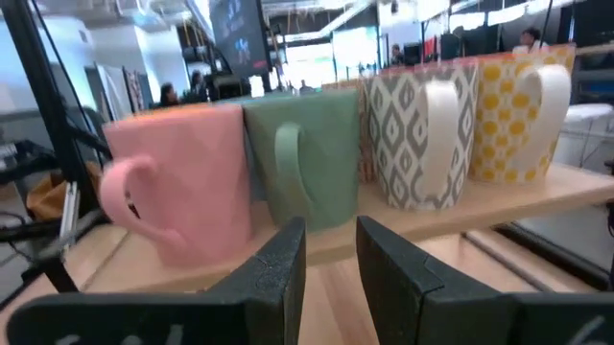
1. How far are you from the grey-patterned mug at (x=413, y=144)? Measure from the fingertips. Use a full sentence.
The grey-patterned mug at (x=413, y=144) sits 0.131m from the gripper's fingertips.
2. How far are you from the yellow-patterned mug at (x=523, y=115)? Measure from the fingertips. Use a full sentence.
The yellow-patterned mug at (x=523, y=115) sits 0.207m from the gripper's fingertips.
